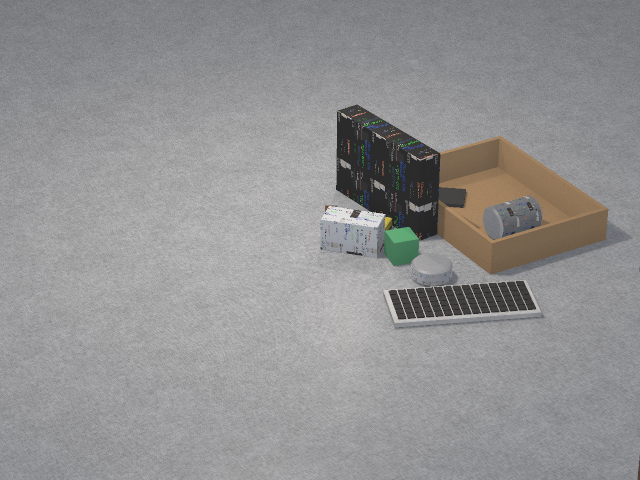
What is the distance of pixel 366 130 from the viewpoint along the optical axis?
4767mm

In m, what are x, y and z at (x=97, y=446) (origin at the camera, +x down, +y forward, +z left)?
(0.378, 4.053, 0.407)

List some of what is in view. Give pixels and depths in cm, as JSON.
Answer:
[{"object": "can", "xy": [431, 269], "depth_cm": 455.8}, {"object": "box", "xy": [387, 171], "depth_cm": 474.6}]

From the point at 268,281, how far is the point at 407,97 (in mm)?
941

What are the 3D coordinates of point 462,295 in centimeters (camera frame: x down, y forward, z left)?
(11.3, 450.3, -29.0)

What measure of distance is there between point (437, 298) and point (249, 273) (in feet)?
1.324

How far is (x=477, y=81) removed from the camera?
214.01 inches

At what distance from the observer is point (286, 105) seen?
5309 mm

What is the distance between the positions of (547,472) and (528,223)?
86.1 cm

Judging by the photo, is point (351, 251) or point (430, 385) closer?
point (430, 385)

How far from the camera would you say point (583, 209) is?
477.4 cm

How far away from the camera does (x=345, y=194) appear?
16.102 ft

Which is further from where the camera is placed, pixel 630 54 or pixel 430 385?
pixel 630 54

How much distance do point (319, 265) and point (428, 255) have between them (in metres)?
0.230

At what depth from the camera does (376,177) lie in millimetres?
4788

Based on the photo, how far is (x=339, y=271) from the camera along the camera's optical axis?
4618 millimetres

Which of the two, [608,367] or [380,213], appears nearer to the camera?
[608,367]

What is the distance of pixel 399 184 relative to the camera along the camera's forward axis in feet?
15.496
